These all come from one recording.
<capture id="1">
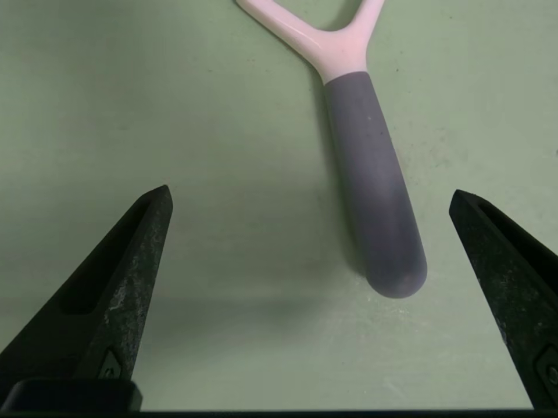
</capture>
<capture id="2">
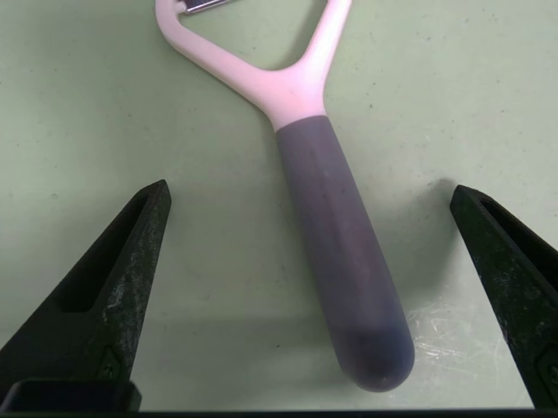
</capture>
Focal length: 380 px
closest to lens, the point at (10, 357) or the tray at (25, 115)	The point at (10, 357)
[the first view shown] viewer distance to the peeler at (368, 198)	5.3 inches
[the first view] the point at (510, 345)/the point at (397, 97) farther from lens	The point at (397, 97)
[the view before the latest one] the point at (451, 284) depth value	6.2 inches
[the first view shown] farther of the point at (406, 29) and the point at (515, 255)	The point at (406, 29)
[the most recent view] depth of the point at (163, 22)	4.3 inches
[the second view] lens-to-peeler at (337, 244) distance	4.0 inches
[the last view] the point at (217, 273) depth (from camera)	4.6 inches
